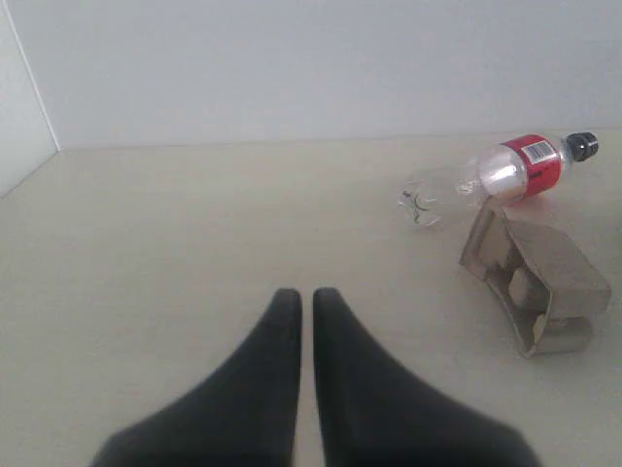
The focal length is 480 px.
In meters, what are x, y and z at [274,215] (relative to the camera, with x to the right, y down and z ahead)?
(-0.038, 0.004, 0.518)

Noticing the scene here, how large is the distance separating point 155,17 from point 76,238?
0.285m

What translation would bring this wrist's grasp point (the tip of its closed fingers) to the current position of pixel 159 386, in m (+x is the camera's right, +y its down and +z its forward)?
(-0.106, 0.091, 0.219)

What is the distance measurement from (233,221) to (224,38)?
9.49 inches

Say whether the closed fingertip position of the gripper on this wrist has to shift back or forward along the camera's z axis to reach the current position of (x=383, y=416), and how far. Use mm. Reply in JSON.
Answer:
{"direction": "back", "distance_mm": 60}

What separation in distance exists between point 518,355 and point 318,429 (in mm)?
155

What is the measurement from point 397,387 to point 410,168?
54.0 cm

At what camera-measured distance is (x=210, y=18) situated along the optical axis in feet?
1.915

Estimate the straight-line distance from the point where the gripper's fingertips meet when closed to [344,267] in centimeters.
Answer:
32.1

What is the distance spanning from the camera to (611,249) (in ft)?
1.449

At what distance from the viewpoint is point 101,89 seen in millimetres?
653

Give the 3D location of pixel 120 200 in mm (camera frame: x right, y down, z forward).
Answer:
(-219, -13, 560)

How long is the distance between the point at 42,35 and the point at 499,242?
0.600 m

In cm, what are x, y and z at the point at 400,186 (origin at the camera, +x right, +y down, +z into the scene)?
(10.7, -2.9, 55.6)

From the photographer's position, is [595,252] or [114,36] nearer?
[595,252]

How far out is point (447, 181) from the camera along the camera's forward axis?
1.830ft

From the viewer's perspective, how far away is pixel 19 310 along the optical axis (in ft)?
1.349

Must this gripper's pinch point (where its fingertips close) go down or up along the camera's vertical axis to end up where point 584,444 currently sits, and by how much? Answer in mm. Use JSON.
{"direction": "down", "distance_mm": 107}

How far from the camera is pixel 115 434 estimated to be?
31.0 centimetres

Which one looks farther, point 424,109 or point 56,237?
point 424,109

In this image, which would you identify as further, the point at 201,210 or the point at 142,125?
the point at 142,125

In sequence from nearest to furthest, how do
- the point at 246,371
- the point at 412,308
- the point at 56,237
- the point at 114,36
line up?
1. the point at 246,371
2. the point at 412,308
3. the point at 56,237
4. the point at 114,36

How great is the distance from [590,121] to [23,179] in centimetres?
73.9

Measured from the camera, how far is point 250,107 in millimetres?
649

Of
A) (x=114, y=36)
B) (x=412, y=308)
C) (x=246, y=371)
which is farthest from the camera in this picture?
(x=114, y=36)

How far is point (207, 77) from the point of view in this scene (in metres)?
0.629

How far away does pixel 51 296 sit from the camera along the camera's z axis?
425mm
